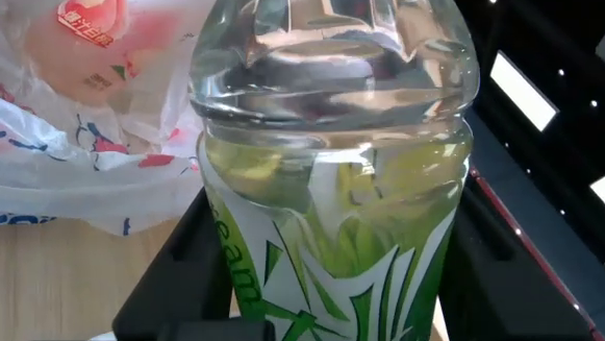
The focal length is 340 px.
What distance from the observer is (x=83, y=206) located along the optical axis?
6.59 inches

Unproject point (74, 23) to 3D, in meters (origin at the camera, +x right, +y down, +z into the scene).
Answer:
(-0.159, -0.103, 0.237)

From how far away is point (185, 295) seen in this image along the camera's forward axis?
74 mm

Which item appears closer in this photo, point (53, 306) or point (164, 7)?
point (53, 306)

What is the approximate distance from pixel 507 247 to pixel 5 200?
0.18m

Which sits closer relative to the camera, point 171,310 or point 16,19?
point 171,310

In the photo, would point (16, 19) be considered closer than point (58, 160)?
No

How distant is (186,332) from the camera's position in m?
0.06

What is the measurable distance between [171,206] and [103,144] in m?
0.11

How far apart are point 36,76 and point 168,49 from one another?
0.306 feet

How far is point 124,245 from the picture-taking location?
236mm

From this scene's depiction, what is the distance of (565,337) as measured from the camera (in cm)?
6.1

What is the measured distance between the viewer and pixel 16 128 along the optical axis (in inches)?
4.90

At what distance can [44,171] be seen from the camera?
137 millimetres

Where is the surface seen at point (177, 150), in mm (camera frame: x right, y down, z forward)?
(-100, -16, 272)

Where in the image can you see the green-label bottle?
[336,194]

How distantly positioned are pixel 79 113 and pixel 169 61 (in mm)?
81

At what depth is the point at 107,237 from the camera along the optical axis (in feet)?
0.74
